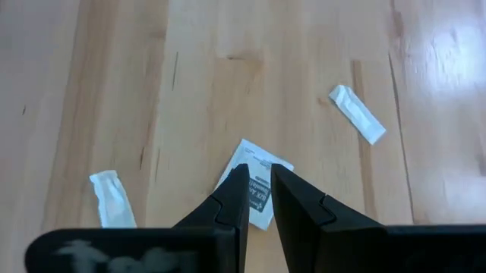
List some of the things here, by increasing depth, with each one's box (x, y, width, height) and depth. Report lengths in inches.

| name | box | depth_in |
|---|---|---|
| white paper sachet | [90, 170, 47, 58] | 7.1 |
| white paper sachet | [216, 140, 78, 91] | 8.0 |
| white paper sachet | [330, 85, 56, 60] | 9.1 |

